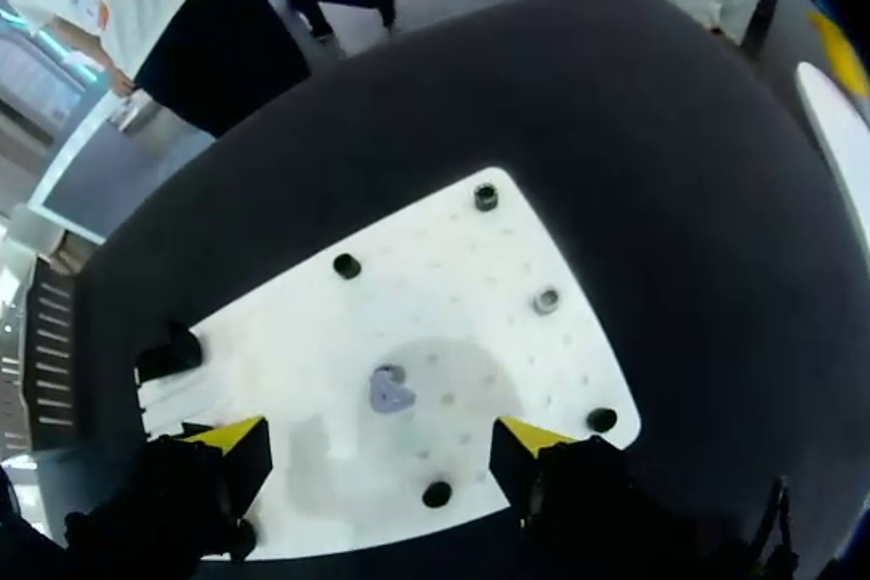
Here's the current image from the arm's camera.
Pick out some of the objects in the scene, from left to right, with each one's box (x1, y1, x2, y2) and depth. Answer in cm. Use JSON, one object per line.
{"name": "white perforated board", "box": [139, 168, 641, 559], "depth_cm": 15.8}
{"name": "black cylindrical cap", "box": [333, 253, 362, 280], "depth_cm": 17.2}
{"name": "black cylindrical cap", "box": [423, 481, 452, 508], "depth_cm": 13.3}
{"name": "black cylindrical cap", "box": [586, 409, 617, 434], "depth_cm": 12.1}

